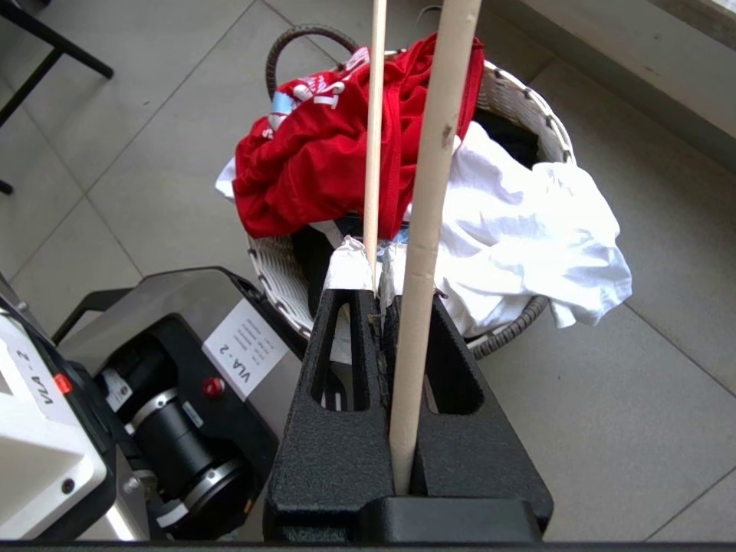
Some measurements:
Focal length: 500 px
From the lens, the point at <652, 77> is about 701 mm away.
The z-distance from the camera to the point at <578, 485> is 726 mm.
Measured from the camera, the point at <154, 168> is 1079 mm away.
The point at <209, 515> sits 690 mm from the camera.
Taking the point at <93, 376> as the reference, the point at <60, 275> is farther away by 386 mm.
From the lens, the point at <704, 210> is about 741 mm away.
